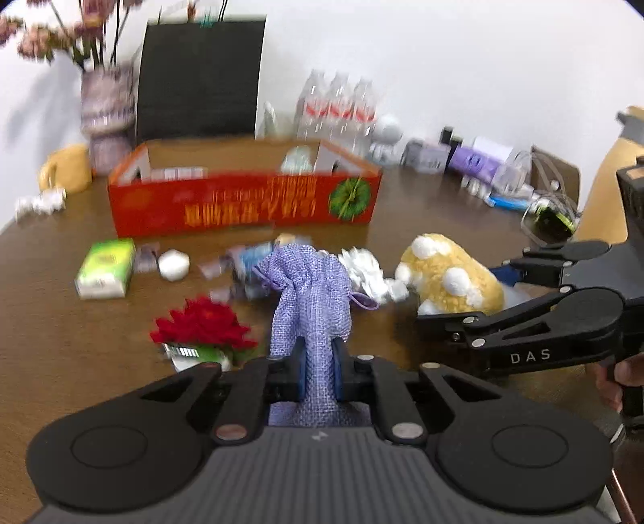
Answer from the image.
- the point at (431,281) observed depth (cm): 19.7
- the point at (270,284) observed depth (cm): 19.3
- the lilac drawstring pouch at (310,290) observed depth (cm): 16.8
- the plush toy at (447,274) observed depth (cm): 18.7
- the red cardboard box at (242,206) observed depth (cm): 32.3
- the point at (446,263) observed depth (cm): 19.6
